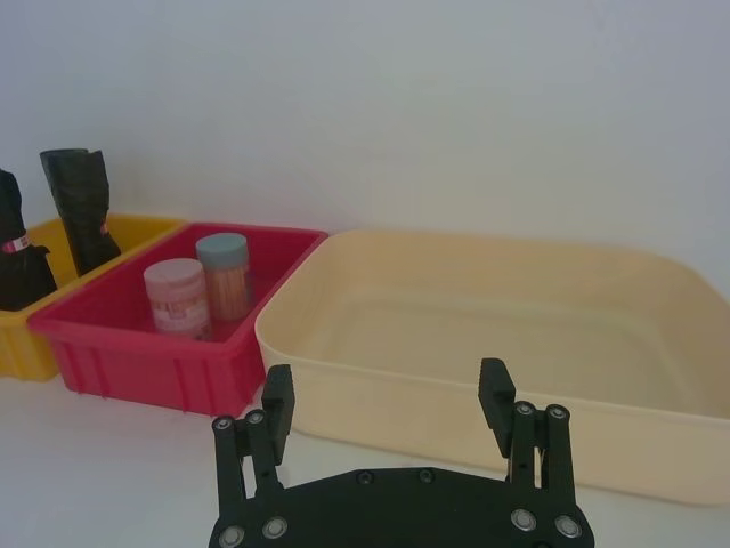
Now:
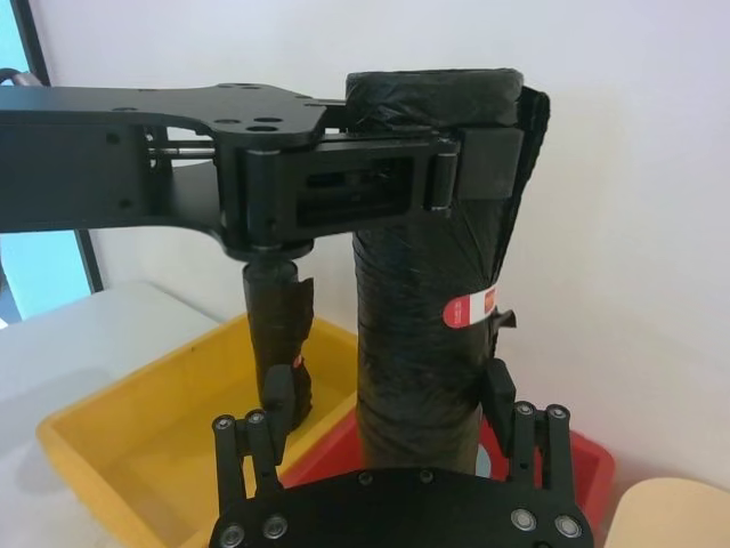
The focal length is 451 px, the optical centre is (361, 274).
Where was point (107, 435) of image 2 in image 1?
out of view
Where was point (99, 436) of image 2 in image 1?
out of view
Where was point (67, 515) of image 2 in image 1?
out of view
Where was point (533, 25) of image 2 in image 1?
out of view
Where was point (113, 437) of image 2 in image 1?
out of view
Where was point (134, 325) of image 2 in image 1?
out of view
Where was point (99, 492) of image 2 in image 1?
out of view
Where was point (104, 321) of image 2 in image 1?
out of view
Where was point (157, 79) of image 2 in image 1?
out of view
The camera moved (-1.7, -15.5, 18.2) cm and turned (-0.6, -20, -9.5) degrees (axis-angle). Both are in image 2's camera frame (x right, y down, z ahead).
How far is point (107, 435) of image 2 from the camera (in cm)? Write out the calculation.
Same point in image 1: out of view, so can't triangulate
Depth ≈ 40.0 cm
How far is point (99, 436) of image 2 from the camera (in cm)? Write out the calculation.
Same point in image 1: out of view, so can't triangulate
Depth ≈ 39.5 cm
